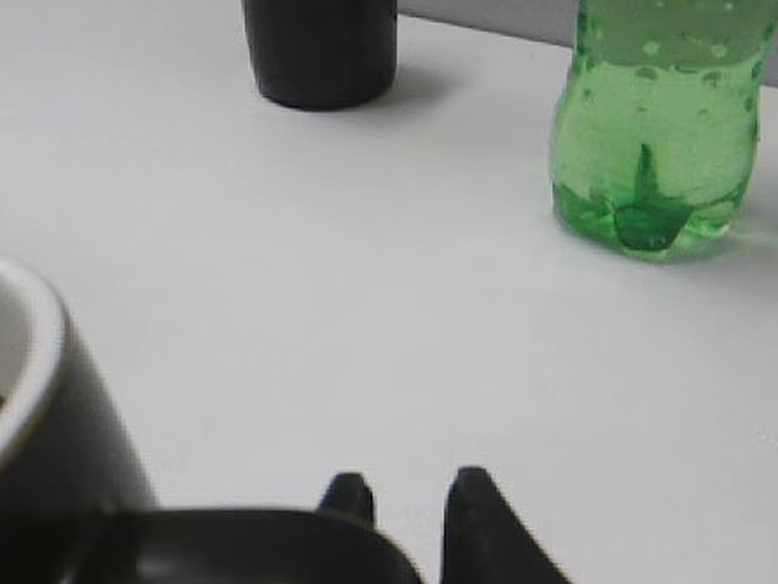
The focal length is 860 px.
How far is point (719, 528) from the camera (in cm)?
17.4
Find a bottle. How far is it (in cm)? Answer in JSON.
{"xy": [654, 132], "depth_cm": 22.6}
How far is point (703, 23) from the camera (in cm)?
20.8
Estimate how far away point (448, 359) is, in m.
0.215
